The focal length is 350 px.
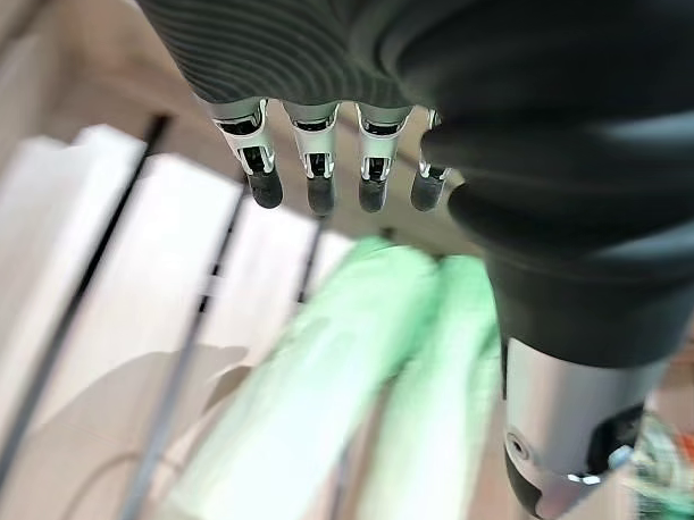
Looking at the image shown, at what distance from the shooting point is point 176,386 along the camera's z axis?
0.28 m

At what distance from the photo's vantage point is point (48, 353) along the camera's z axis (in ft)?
0.79

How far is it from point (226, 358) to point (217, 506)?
0.385ft

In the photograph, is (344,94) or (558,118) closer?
(558,118)

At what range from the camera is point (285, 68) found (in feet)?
0.26

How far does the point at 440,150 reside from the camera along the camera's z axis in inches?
2.43

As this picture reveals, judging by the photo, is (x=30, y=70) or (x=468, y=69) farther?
(x=30, y=70)

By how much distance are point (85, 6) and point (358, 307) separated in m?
0.28

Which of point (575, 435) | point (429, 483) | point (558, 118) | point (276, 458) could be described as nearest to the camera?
point (558, 118)

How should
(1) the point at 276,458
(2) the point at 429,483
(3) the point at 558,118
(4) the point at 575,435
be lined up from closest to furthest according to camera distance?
(3) the point at 558,118 → (4) the point at 575,435 → (1) the point at 276,458 → (2) the point at 429,483

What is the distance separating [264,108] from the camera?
124mm

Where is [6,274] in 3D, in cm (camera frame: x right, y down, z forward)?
(-22.4, 1.0, 23.6)

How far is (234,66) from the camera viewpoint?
80mm

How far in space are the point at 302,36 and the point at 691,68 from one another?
5.7 centimetres

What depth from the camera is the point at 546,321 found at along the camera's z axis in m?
0.06

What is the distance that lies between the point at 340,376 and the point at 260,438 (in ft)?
0.22

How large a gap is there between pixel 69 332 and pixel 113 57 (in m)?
0.21

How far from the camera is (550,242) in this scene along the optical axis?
5.4 cm

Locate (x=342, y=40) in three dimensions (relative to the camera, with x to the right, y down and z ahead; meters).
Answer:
(-0.001, -0.038, 0.065)

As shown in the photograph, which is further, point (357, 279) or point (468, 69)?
point (357, 279)

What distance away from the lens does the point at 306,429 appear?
233 mm

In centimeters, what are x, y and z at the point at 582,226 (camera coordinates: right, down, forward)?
(3.4, -0.5, 5.2)
